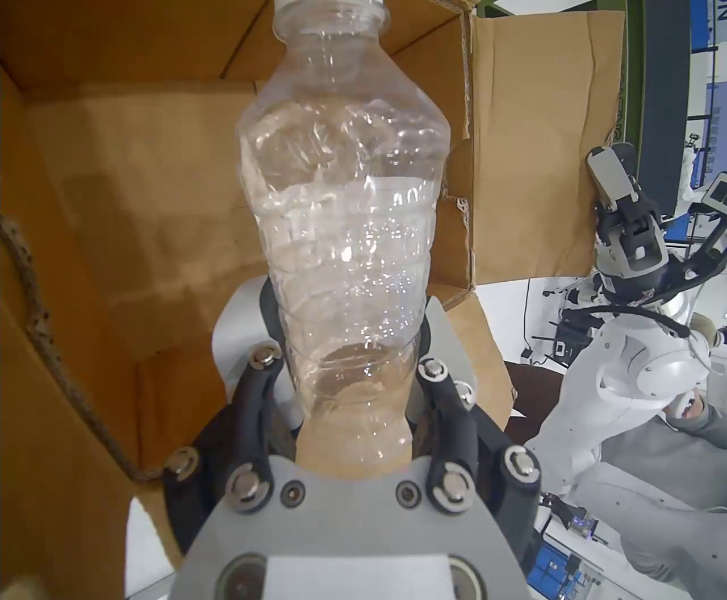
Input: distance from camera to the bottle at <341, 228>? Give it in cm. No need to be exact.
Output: about 9 centimetres
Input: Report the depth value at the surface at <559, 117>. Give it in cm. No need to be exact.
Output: about 22 centimetres
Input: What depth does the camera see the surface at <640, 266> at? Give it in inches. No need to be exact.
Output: about 9 inches
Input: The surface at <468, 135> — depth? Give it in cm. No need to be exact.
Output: about 22 centimetres
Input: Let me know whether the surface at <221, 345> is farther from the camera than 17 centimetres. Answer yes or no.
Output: no
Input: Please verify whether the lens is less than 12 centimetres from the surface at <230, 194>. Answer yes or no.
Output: no
